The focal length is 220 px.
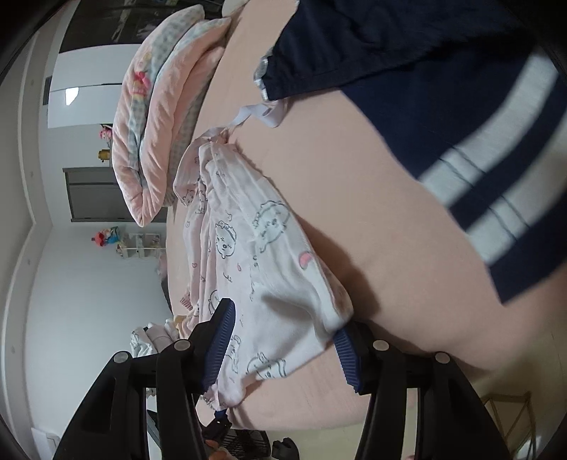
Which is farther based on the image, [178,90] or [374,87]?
[178,90]

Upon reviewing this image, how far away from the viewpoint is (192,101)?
1.969 ft

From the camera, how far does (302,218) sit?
142mm

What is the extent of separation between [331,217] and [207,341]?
8.9cm

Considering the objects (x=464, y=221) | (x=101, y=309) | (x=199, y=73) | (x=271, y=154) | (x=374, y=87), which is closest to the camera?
(x=464, y=221)

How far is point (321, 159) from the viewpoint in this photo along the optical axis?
125 millimetres

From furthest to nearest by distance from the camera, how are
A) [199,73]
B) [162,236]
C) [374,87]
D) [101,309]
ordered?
[162,236]
[101,309]
[199,73]
[374,87]

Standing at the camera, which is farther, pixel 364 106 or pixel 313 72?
pixel 313 72

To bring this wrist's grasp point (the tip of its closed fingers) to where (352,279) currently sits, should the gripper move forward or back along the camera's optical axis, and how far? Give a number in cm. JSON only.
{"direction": "back", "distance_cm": 2.4}

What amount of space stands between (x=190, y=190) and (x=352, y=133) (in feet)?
0.994

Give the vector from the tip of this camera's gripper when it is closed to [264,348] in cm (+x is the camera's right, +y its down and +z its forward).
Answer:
(-1.5, 4.3, 2.9)

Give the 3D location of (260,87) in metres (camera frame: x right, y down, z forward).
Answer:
(-0.017, -0.125, 0.139)

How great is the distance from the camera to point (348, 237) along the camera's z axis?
0.109 meters

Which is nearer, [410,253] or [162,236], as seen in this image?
[410,253]

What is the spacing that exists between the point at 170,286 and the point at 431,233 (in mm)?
1262

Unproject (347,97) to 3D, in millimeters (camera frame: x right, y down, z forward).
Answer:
(37, -86, 102)

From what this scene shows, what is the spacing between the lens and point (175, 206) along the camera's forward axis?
953 millimetres

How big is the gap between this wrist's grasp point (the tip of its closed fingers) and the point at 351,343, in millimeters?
58

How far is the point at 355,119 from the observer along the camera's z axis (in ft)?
0.326

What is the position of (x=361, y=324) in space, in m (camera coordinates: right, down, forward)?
(0.036, 0.036, 0.092)

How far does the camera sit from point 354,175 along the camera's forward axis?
104 millimetres

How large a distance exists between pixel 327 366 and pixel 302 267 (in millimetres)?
65

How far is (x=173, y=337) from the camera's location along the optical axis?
1.256 feet

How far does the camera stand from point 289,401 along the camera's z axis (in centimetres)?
15.0

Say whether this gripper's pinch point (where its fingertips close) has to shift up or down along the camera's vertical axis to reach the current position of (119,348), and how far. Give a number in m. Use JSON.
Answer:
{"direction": "down", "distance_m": 1.037}

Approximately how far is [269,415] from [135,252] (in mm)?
2874

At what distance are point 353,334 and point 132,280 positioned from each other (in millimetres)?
2807
